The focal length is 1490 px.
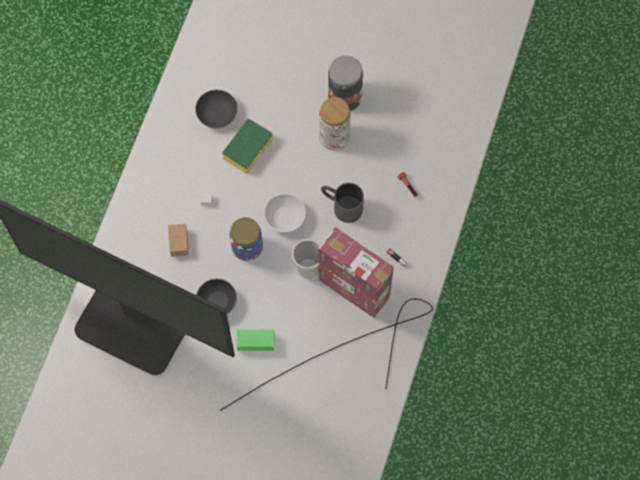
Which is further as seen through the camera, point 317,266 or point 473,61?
point 473,61

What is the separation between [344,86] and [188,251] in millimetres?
495

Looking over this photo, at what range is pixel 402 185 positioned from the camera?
329.6cm

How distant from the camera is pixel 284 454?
3089mm

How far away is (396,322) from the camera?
3.183 m

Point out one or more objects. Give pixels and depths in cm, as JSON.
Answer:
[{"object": "box", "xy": [354, 272], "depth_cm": 301.0}, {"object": "bowl", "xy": [216, 108], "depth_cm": 335.8}]

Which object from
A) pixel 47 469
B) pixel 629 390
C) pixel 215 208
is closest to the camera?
pixel 47 469

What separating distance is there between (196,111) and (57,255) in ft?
1.813

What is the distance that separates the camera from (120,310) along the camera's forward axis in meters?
3.187

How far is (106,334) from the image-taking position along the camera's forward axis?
316.9 centimetres

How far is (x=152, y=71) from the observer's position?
427.7 cm

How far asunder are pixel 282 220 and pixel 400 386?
45.1cm

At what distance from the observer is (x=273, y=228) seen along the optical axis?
10.589 feet

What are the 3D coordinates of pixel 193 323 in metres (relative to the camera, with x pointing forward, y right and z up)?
(2.913, -0.248, -0.164)

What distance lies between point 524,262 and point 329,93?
1011mm

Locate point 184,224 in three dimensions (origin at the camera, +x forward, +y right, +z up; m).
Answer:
(3.228, -0.294, 0.034)

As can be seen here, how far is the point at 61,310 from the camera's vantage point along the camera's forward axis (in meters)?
4.029

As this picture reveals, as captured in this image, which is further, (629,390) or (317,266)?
(629,390)
